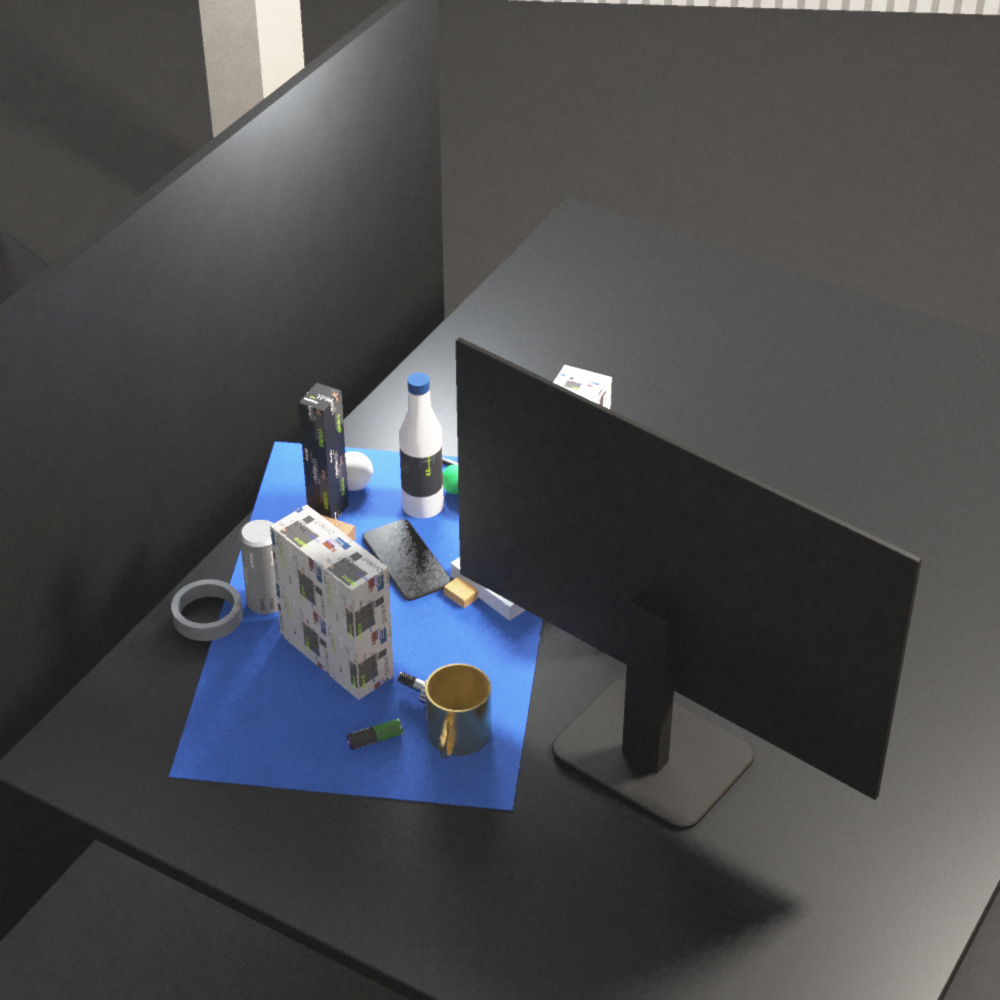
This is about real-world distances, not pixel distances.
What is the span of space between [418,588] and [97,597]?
2.045 feet

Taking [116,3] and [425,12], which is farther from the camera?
[116,3]

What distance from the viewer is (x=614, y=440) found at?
94.89 inches

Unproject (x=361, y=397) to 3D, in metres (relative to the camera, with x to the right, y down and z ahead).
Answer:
(-0.250, -0.185, 3.816)

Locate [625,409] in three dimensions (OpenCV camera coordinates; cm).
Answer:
(19.1, -13.8, 321.7)

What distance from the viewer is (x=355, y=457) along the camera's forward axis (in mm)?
3046

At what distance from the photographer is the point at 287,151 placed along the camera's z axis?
3.31m

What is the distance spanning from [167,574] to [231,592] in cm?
57.3

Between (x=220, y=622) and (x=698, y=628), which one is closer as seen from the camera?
(x=698, y=628)

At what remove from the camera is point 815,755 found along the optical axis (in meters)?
2.49

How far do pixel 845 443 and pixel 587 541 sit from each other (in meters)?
0.75

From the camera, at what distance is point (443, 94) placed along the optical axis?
528.0 cm

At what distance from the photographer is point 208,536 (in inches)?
138.04

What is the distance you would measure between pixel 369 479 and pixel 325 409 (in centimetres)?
20.3

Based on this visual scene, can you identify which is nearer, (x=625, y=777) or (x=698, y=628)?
(x=698, y=628)

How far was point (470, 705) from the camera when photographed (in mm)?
2750

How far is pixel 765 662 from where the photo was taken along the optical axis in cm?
245.5
